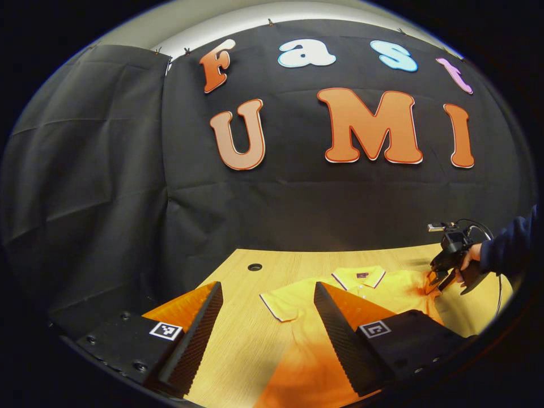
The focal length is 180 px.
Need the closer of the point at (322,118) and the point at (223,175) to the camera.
That would be the point at (322,118).
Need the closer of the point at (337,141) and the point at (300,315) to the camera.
That would be the point at (300,315).
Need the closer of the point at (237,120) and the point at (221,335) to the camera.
That would be the point at (221,335).
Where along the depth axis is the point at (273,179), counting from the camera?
I'd say 689 mm.
